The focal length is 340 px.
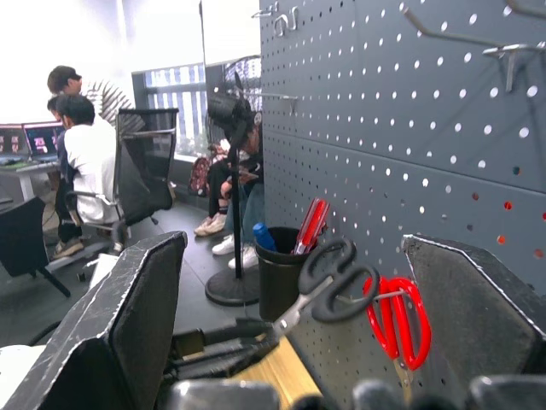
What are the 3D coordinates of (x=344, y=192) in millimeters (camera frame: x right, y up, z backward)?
(95, 15, -425)

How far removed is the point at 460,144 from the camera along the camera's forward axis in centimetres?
26.1

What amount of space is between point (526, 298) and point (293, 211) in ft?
1.733

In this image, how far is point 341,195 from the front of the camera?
0.433m

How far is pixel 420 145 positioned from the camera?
0.299 meters

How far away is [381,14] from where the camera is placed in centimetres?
32.4

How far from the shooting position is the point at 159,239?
0.091 meters

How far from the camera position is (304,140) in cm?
51.3

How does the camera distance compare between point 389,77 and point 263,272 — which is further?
point 263,272

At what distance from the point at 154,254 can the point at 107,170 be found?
65.91 inches

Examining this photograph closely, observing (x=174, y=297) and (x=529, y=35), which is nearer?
(x=174, y=297)

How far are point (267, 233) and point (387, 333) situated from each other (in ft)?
0.567

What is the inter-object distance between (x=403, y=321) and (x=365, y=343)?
12.0 cm

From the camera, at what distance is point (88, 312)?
63 mm

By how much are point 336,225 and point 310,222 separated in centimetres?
5.2

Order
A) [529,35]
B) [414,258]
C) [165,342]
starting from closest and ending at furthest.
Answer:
[165,342] < [414,258] < [529,35]

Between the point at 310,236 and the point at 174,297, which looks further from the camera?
the point at 310,236

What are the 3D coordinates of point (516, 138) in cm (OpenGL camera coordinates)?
(16.4, 4.3, -22.1)

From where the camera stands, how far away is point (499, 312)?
0.216ft

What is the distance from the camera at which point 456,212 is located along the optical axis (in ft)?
0.890

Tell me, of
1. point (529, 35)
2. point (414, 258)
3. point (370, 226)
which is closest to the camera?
point (414, 258)

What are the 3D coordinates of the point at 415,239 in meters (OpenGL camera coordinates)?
(0.044, -0.011, -0.101)

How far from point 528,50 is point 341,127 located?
0.219 meters
